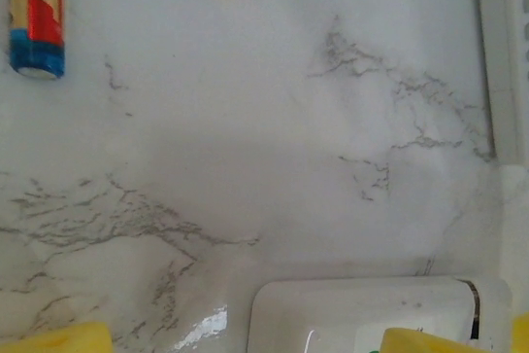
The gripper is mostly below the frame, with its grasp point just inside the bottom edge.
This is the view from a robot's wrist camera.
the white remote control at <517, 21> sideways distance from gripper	4 inches to the right.
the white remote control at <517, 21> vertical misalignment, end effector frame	3 inches up.
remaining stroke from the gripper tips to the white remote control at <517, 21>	4 inches.
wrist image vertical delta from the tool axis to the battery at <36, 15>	3 inches up.
